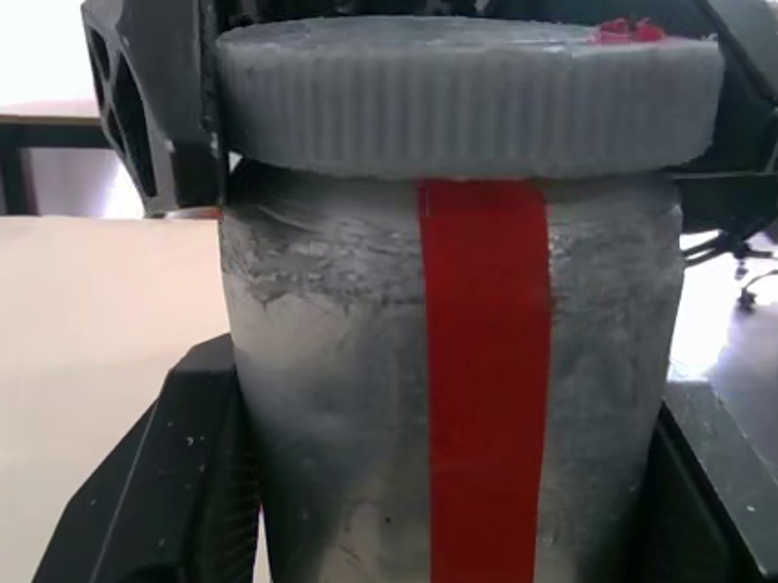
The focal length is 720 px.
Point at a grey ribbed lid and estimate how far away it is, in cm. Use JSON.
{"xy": [370, 95], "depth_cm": 5.7}
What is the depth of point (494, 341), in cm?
6.0
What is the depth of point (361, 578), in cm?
7.2
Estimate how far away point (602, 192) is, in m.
0.061
